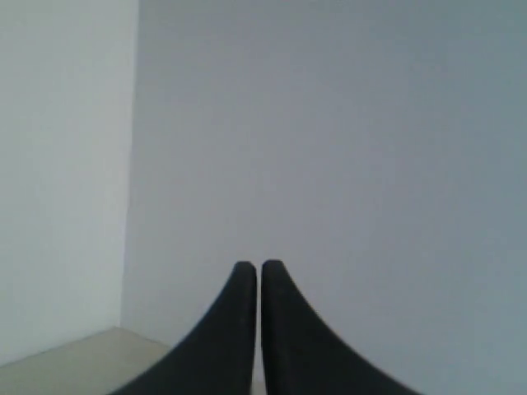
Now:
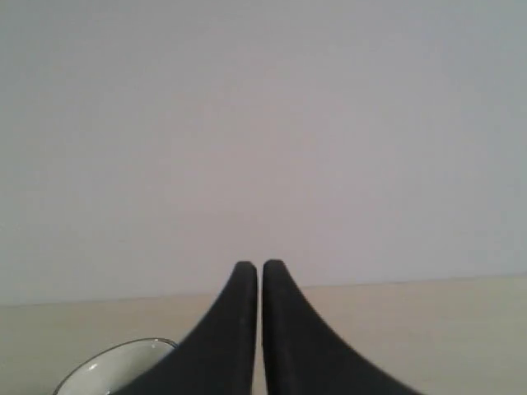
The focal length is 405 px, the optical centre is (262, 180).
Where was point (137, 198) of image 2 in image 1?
hidden
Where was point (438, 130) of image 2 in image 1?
out of view
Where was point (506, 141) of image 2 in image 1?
out of view
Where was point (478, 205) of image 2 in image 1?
out of view
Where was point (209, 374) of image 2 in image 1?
on the gripper
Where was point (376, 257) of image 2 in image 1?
out of view
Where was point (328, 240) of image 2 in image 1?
out of view
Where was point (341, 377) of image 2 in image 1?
on the gripper
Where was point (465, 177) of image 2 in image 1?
out of view
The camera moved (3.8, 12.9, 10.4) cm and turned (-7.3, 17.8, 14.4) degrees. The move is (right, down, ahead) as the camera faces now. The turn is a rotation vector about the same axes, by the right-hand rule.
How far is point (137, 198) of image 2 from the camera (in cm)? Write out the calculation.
Match in image 1: hidden, so can't triangulate
Estimated depth ~ 71.9 cm
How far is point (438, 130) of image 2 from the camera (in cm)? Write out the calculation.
Match in image 1: out of view, so can't triangulate
Estimated depth ~ 58.5 cm
